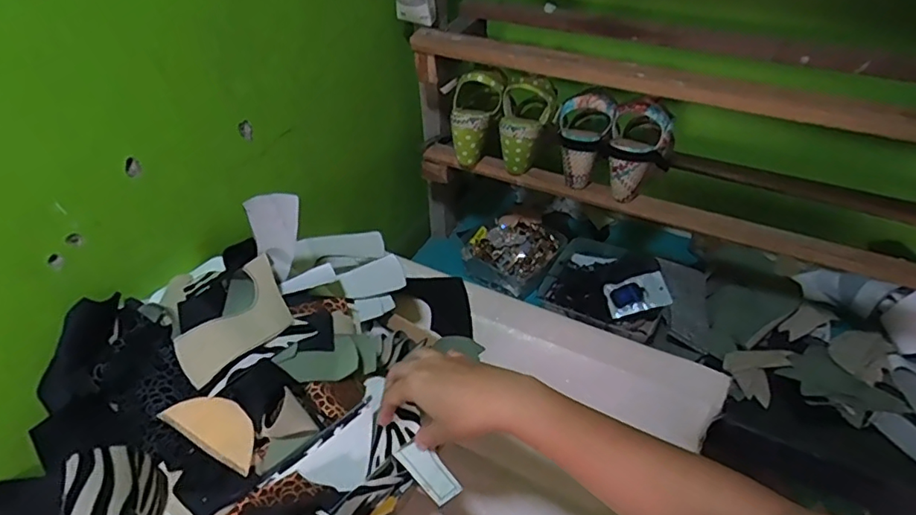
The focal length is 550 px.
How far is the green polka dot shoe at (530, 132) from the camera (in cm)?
84.1
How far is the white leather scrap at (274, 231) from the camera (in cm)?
60.0
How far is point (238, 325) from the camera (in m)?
0.553
